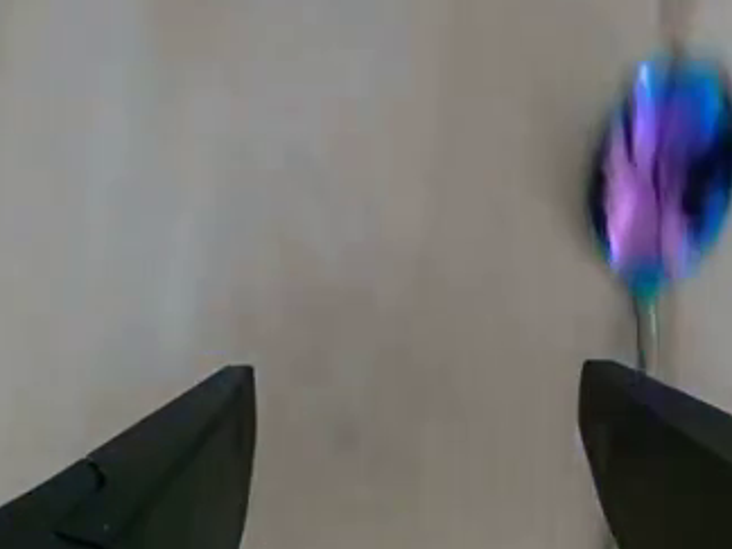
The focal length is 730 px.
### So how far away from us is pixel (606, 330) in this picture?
The estimated depth of pixel (606, 330) from the camera is 6.4 in.

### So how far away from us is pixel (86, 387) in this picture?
The estimated depth of pixel (86, 387) from the camera is 6.0 in.

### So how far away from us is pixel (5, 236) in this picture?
The estimated depth of pixel (5, 236) from the camera is 6.1 in.

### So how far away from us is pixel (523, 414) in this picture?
The estimated depth of pixel (523, 414) from the camera is 6.2 in.

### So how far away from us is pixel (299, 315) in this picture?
The estimated depth of pixel (299, 315) from the camera is 6.2 in.

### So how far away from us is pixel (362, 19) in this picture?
The estimated depth of pixel (362, 19) from the camera is 6.4 in.

